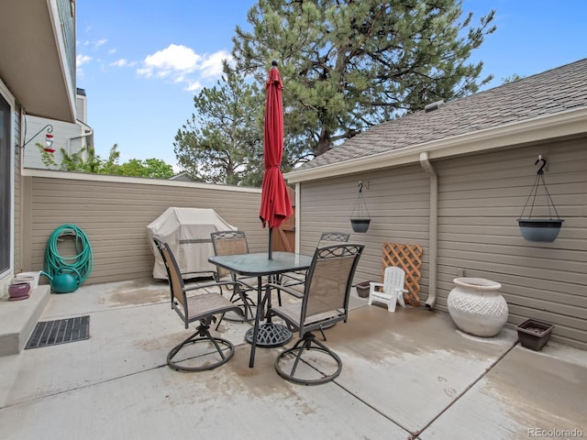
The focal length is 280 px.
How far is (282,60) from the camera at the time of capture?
27.1 feet

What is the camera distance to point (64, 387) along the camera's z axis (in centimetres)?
213

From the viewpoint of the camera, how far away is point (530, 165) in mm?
3258

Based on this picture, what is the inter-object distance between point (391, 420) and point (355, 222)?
3.26 metres

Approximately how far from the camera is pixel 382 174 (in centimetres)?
487

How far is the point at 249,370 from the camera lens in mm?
2381

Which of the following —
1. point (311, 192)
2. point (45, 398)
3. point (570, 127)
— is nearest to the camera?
point (45, 398)

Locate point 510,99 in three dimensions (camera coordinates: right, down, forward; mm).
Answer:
(3281, -1824, 4305)

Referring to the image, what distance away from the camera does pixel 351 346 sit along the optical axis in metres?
2.85

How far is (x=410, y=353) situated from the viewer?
8.98 ft

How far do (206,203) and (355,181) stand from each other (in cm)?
365

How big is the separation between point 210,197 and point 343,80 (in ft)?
19.0

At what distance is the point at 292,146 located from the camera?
10.4 meters

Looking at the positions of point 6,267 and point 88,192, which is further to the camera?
point 88,192

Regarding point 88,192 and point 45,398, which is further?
point 88,192

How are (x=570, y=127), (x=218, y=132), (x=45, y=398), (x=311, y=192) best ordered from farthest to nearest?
(x=218, y=132)
(x=311, y=192)
(x=570, y=127)
(x=45, y=398)

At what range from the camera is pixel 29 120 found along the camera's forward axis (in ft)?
34.6

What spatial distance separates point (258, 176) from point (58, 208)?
6.75 metres

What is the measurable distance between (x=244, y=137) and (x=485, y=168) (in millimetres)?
9377

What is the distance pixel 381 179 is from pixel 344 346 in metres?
3.02

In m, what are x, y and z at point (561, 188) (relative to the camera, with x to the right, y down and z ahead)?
(2.85, -0.34, 3.03)

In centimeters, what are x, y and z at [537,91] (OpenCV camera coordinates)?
(352, -186, 412)

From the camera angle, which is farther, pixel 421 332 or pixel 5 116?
pixel 5 116
